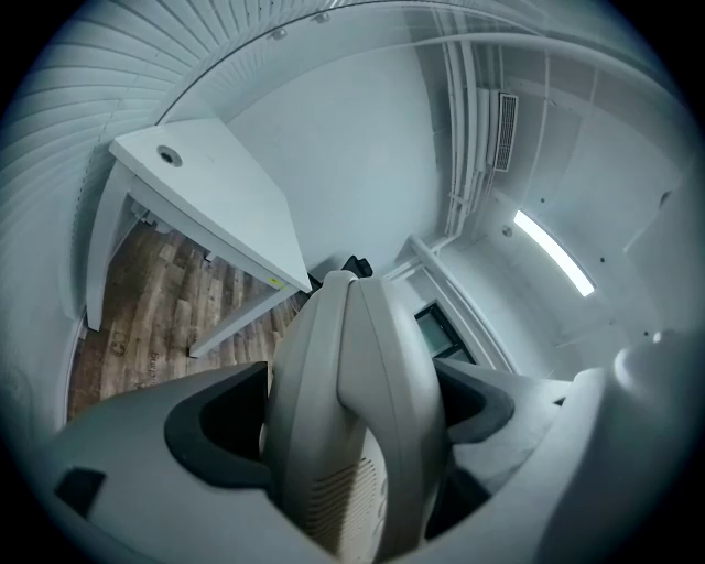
By my estimate, the spot at (441, 136) is one hundred fifty-five centimetres from the camera.
By my estimate, the spot at (398, 256) is three hundred twenty-three centimetres from the camera.
By my estimate, the spot at (368, 252) is two hundred eighty-five centimetres from the camera.
By my estimate, the spot at (430, 180) is two hundred seven centimetres from the camera.
By my estimate, the spot at (235, 348) is ninety-two centimetres from the camera.
